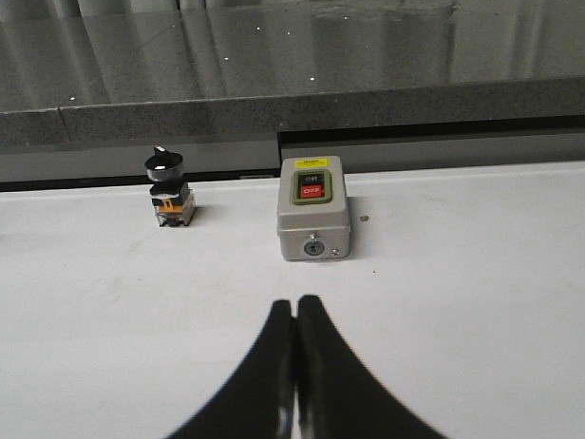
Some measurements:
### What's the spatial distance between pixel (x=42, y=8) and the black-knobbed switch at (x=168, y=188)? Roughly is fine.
87 centimeters

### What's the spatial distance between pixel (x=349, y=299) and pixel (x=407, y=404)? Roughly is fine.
9 centimeters

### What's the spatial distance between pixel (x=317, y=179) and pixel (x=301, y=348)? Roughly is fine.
32 centimeters

